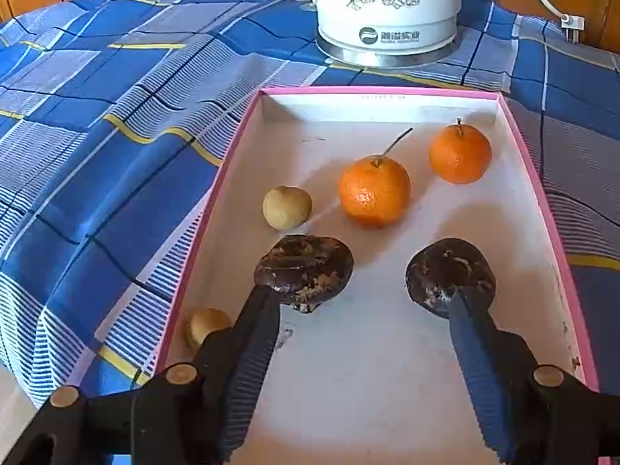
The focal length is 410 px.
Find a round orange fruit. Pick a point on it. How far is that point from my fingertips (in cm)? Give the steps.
Where the fingertips would meet: at (362, 294), depth ≈ 13.1 cm
Round orange fruit: at (460, 153), depth ≈ 24.7 cm
Ahead = object depth − fingertip depth = 24.7 − 13.1 = 11.6 cm
Right of the fingertips ≈ 6.0 cm
Down from the fingertips ≈ -5.5 cm
Total distance = √(ahead² + right² + down²) = √(11.6² + 6.0² + (-5.5)²) = 14.2 cm
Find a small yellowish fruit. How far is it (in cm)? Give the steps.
Location: (285, 205)
Edge pixels: (262, 208), (311, 208)
Span in pixels = 311 − 262 = 49 px
Actual span ≈ 2.8 cm
Distance = focal length × actual span / span in pixels = 410 × 2.8 / 49 = 23.4 cm
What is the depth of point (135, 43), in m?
0.458
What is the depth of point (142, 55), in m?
0.429
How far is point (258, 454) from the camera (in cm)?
14.9
